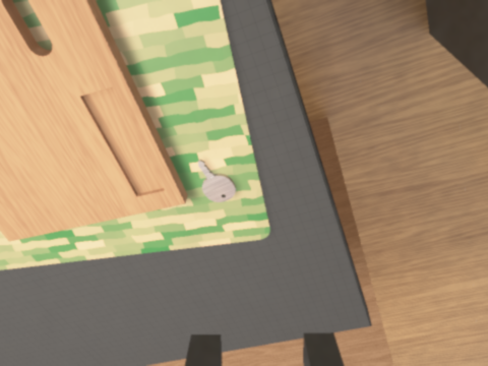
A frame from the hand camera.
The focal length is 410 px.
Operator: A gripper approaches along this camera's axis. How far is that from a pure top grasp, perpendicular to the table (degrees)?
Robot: Approx. 36°
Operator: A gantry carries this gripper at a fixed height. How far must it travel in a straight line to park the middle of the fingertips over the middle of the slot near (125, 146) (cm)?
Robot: Approx. 10.9 cm
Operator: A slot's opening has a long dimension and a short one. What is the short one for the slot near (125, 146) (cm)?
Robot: Approx. 2.7 cm
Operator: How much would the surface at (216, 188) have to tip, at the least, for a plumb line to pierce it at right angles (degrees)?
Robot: Approx. 1°
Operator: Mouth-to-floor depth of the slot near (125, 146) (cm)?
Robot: Approx. 0.4 cm
